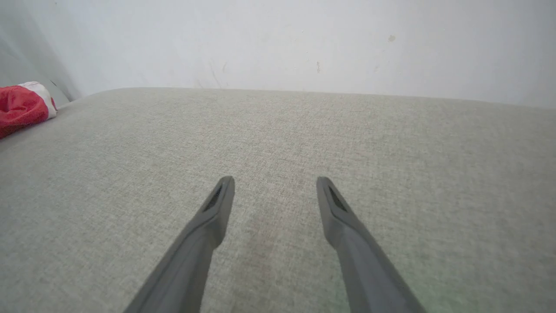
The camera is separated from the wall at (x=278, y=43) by 42.5 centimetres.
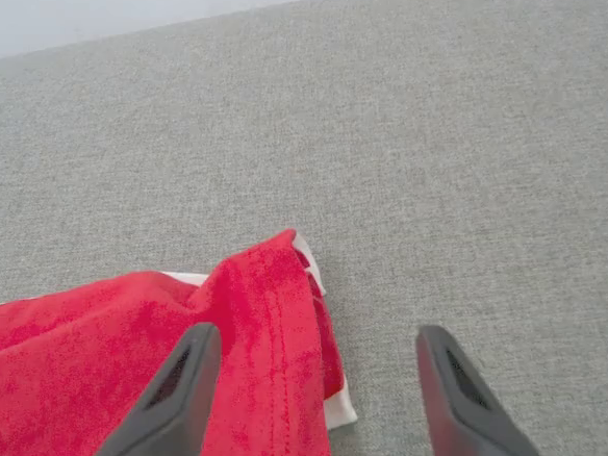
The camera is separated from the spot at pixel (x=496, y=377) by 16.6 centimetres.
